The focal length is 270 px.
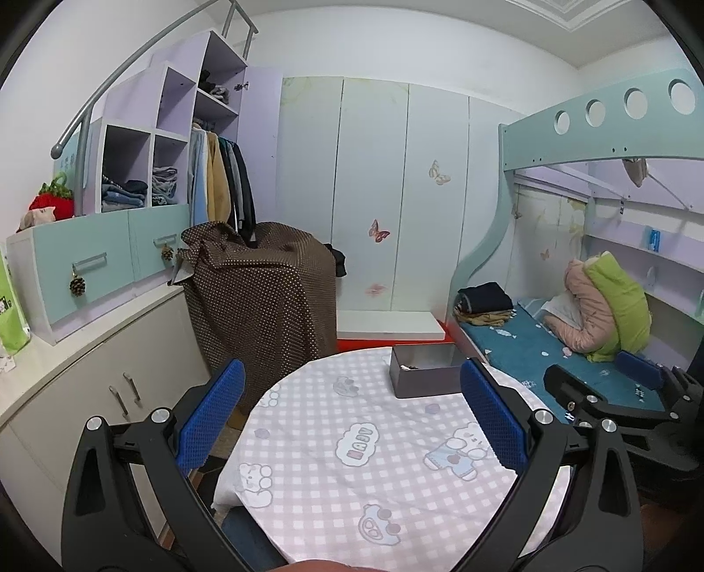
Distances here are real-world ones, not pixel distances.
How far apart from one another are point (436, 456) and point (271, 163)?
1552mm

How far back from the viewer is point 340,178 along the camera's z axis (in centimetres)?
148.9

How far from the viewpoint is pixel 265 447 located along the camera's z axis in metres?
0.342

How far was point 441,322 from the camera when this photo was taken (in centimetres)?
172.7

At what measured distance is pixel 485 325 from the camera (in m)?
1.403

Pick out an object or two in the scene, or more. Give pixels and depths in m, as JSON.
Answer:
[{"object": "round table", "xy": [308, 506], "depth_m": 0.251}]

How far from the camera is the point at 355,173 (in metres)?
1.481

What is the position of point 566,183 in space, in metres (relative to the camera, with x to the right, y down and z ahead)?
(1.530, -0.712, 1.383)

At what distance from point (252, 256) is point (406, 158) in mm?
1066

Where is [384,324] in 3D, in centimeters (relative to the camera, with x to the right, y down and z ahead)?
(18.0, 23.5, 151.4)

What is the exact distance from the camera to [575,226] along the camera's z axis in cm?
150.3

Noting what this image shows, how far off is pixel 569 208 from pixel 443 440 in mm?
1997

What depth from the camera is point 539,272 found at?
161.1 cm

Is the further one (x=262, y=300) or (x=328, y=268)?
(x=328, y=268)

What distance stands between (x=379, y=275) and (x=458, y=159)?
2.886 ft

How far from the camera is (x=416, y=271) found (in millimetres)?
1643

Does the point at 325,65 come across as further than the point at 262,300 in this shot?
Yes

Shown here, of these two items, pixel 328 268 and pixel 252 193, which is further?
pixel 252 193
